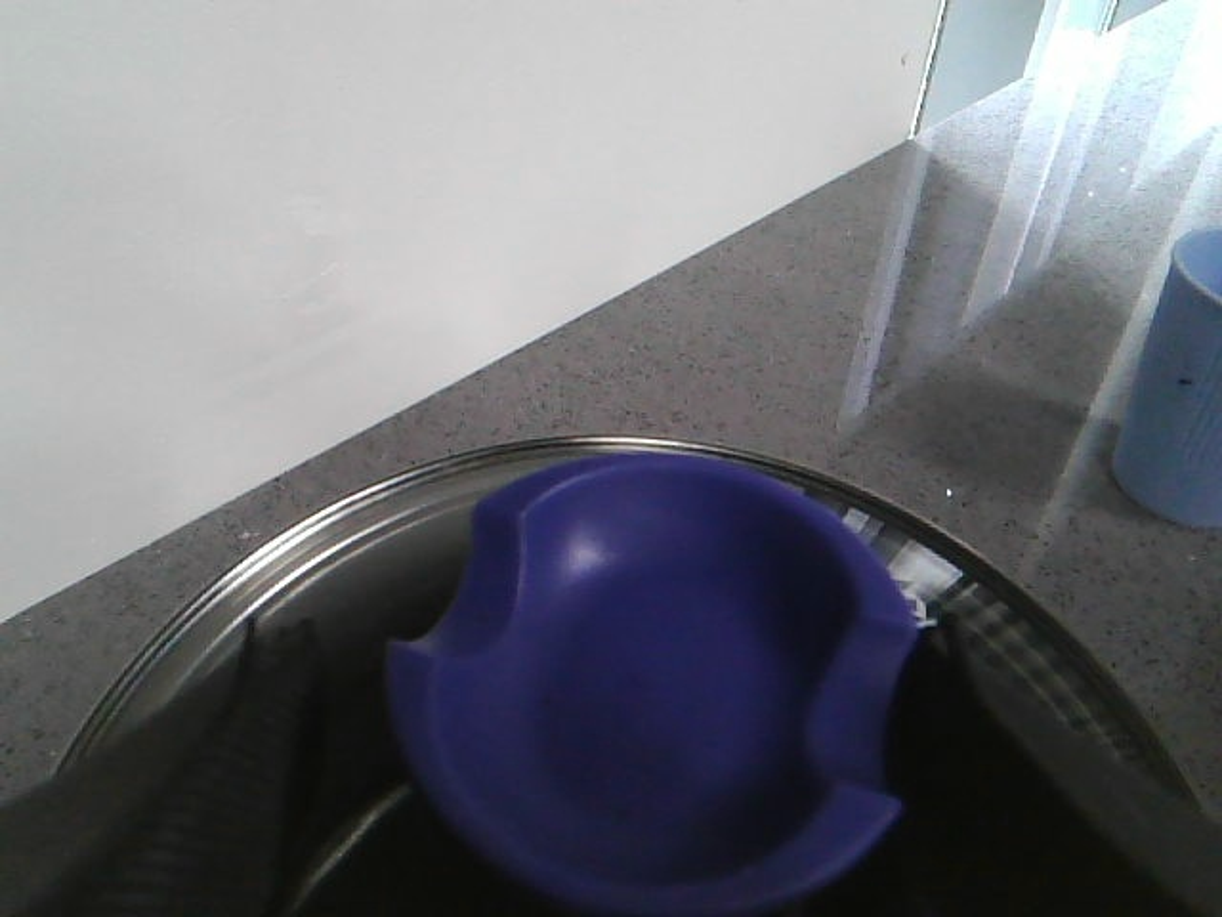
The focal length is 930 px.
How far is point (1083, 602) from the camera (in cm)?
35.6
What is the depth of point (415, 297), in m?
0.42
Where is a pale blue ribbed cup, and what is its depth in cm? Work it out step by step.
Pixel: (1169, 449)
Edge pixels: (1167, 277), (1167, 516)
Size in the image = 516 − 277 = 239 px
Real size ≈ 9.7 cm
Distance = focal length × real size ÷ size in the image = 930 × 9.7 ÷ 239 = 37.7 cm
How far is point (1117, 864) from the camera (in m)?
0.07
